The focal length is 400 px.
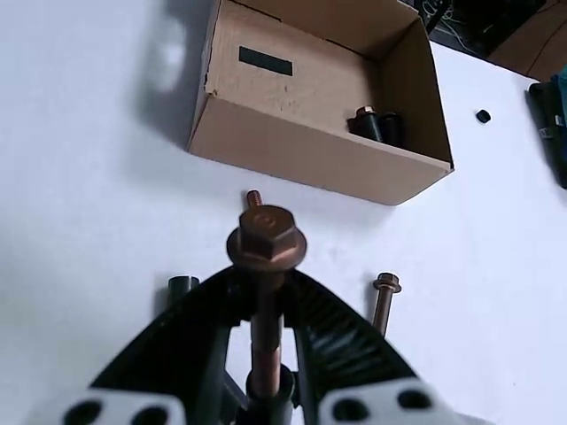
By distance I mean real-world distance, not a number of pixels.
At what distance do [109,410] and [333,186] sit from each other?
0.851 feet

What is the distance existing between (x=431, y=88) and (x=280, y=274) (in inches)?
11.57

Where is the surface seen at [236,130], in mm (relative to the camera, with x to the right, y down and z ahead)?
(-30, -53, 258)

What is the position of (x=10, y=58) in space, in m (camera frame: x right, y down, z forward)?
(-0.180, -0.101, 0.262)

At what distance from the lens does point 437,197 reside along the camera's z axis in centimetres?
37.3

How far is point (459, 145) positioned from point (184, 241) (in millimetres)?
313

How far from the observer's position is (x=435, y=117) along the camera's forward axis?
0.333 metres

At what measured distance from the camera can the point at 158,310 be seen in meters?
0.231

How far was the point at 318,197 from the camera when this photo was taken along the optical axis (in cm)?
31.6

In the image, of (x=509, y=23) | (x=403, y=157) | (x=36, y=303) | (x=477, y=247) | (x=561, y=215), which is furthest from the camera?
(x=509, y=23)

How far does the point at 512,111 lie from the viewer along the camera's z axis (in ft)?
1.646

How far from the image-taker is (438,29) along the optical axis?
1.940m

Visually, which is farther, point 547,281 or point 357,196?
point 547,281

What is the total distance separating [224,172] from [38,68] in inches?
5.50

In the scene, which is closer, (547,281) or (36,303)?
(36,303)

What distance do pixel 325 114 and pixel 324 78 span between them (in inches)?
1.77

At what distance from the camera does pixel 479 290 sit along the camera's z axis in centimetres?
34.1

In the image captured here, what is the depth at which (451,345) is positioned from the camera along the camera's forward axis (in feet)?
0.997

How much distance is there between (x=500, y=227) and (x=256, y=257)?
35.6 cm

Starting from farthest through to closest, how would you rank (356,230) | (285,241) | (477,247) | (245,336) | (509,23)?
(509,23)
(477,247)
(356,230)
(245,336)
(285,241)

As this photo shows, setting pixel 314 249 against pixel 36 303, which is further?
pixel 314 249

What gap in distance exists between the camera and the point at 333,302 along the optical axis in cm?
10.8

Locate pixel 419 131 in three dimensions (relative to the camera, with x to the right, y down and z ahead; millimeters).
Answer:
(117, -69, 345)
